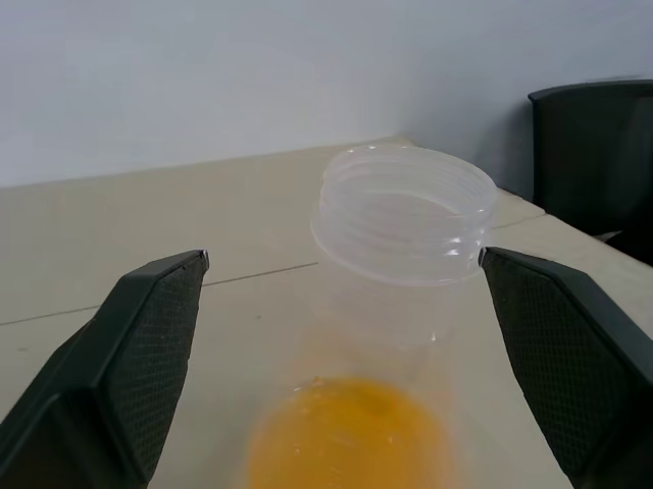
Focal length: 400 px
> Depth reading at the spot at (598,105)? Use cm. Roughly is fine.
Around 79 cm.
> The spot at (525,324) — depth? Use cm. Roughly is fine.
About 8 cm from the camera.
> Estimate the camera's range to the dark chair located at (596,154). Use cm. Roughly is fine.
Close to 81 cm.
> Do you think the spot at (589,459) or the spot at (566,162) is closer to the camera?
The spot at (589,459) is nearer the lens.
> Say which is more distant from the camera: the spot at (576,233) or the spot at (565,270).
The spot at (576,233) sits farther back.
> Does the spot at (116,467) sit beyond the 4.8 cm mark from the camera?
yes
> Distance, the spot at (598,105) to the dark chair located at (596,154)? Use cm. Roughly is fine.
Roughly 10 cm in a straight line.
